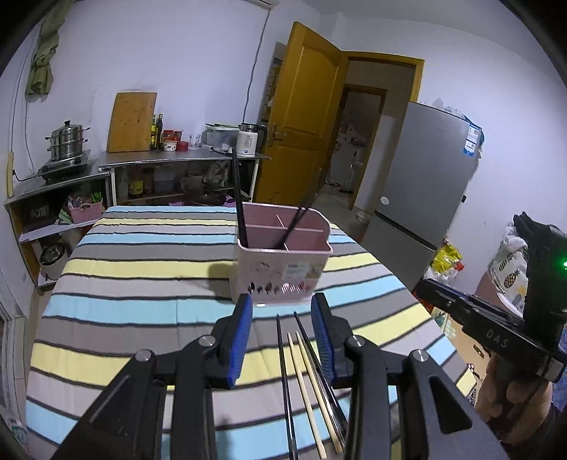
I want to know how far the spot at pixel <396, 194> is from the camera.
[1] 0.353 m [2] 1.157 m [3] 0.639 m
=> [2] 1.157 m
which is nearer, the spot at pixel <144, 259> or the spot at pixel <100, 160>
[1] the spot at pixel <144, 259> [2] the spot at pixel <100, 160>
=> [1] the spot at pixel <144, 259>
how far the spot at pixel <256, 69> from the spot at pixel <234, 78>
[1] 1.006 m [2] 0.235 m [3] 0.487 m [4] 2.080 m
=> [2] 0.235 m
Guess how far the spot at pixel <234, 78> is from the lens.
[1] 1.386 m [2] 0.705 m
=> [1] 1.386 m
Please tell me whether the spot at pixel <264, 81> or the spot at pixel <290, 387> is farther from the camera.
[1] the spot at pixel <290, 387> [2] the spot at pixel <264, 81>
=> [2] the spot at pixel <264, 81>
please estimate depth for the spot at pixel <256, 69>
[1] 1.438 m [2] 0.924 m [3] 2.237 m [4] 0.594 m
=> [1] 1.438 m
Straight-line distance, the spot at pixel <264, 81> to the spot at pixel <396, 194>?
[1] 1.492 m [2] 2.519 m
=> [1] 1.492 m
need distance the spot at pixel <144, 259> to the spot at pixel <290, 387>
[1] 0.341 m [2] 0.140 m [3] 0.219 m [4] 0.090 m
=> [1] 0.341 m
